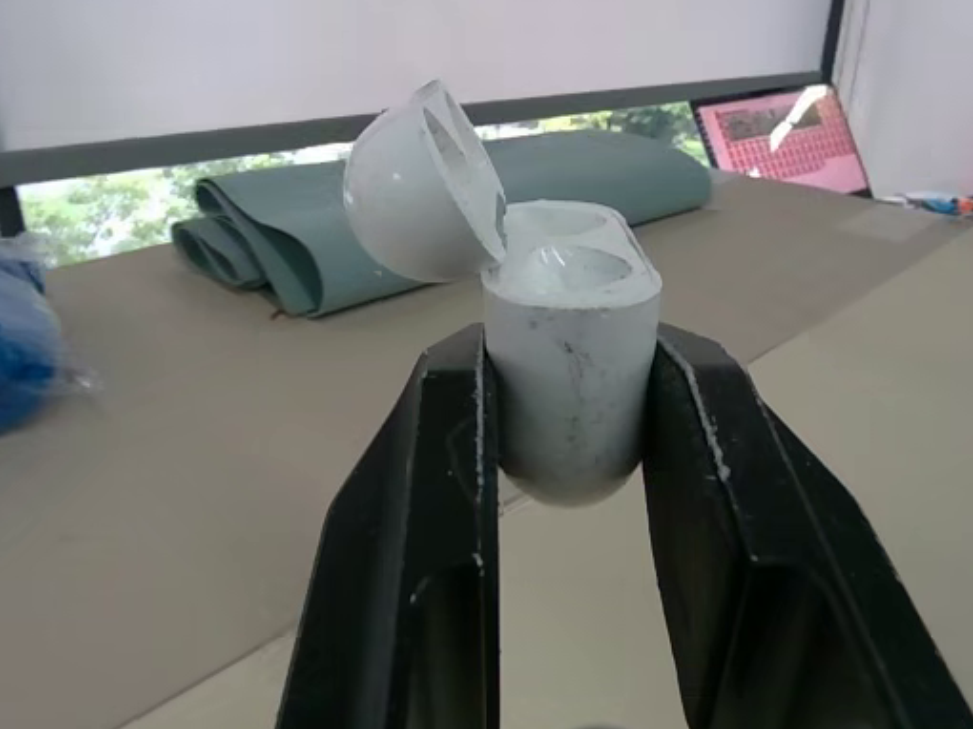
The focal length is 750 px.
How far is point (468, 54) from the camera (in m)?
0.878
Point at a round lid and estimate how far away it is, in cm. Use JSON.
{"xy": [424, 201], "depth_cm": 7.8}
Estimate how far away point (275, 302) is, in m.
0.441
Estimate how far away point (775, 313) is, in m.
0.429
